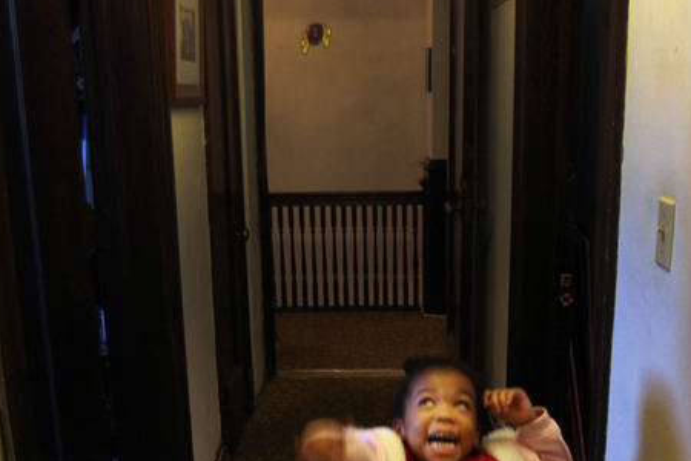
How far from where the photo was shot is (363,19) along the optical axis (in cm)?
602

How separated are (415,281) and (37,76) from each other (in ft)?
12.9

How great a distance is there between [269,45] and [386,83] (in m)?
0.80

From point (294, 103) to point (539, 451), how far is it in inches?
187

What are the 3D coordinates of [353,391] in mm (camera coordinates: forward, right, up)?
(4327, 44, -782)

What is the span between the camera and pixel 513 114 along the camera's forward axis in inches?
116

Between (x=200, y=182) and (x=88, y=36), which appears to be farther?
(x=200, y=182)

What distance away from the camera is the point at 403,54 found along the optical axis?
604 centimetres

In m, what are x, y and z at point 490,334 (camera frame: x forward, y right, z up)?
(3.48, 0.57, -0.41)

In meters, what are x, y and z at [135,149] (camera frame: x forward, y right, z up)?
(2.33, -0.52, 0.20)

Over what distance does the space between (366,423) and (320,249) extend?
2.26 meters

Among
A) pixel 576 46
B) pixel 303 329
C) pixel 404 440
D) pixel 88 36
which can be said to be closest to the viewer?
pixel 404 440

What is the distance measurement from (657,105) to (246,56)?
9.12ft

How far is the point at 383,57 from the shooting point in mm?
6045

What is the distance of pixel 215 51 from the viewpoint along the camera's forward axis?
338 cm

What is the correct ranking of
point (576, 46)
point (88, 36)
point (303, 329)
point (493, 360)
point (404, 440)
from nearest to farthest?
point (404, 440) → point (88, 36) → point (576, 46) → point (493, 360) → point (303, 329)

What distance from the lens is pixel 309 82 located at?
6089 mm

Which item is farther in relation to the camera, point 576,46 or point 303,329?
point 303,329

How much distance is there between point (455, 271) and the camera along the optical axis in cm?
398

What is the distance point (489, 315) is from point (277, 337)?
2016 millimetres

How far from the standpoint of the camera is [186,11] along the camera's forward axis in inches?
108

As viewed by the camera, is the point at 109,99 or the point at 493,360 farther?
the point at 493,360

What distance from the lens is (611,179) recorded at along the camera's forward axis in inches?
69.0
